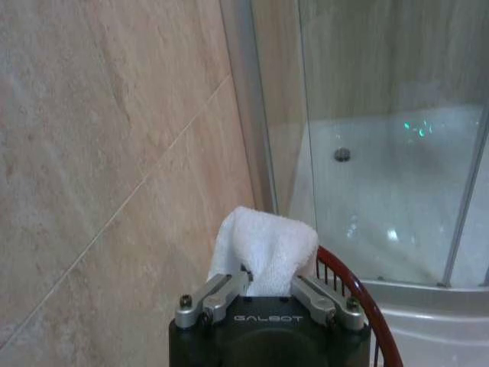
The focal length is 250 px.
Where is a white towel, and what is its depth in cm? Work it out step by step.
Pixel: (276, 246)
Edge pixels: (216, 243), (314, 269)
Size in pixels = sqrt((314 - 216)^2 + (269 - 243)^2) = 101 px
Physical size: about 7.3 cm
Distance = focal length * physical size / size in pixels = 250 * 7.3 / 101 = 18.1 cm
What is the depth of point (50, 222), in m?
0.163
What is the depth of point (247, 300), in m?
0.143
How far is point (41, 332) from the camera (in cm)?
16.0
